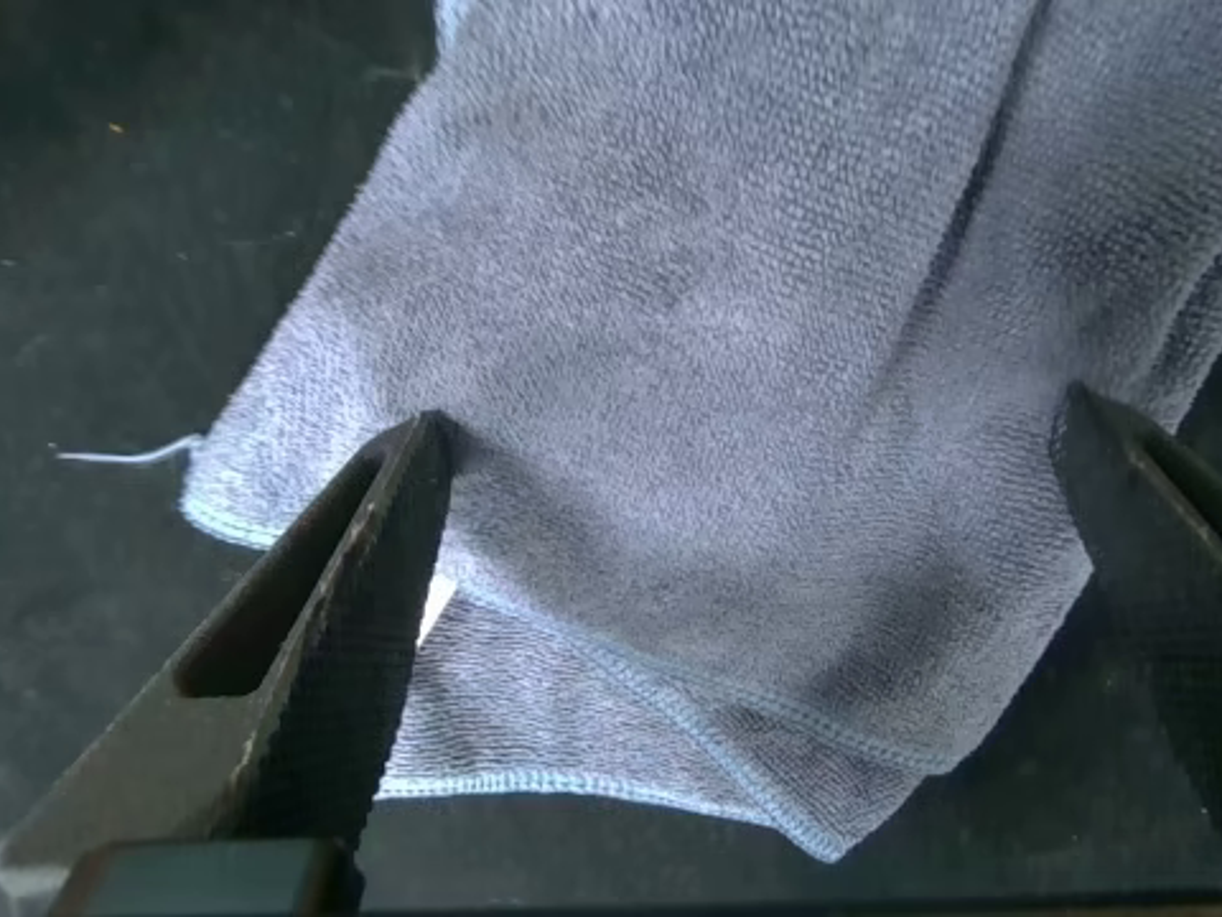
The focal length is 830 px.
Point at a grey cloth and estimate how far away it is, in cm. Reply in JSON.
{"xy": [754, 240], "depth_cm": 10.3}
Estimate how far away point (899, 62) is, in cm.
9.4
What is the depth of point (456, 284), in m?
0.110
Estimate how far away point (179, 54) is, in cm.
12.2
